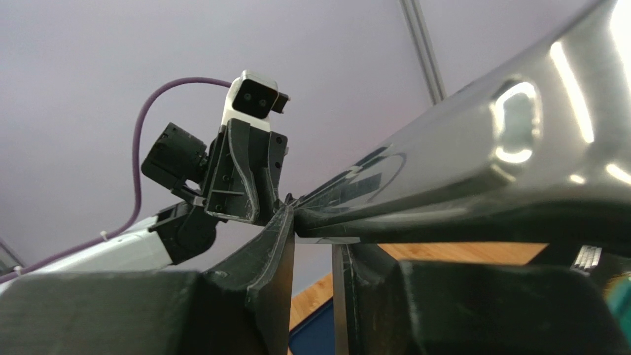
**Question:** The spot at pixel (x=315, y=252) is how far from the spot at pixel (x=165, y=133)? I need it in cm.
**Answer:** I'd say 54.3 cm.

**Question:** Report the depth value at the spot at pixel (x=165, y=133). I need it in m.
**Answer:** Maybe 0.376 m.

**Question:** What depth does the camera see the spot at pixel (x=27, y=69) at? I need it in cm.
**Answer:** Depth: 55.6 cm.

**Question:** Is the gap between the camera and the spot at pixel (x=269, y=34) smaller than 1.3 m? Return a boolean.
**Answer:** True

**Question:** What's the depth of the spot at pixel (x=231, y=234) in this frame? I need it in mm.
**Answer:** The depth is 758 mm.

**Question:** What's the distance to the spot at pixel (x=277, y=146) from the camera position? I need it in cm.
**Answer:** About 34.2 cm from the camera.

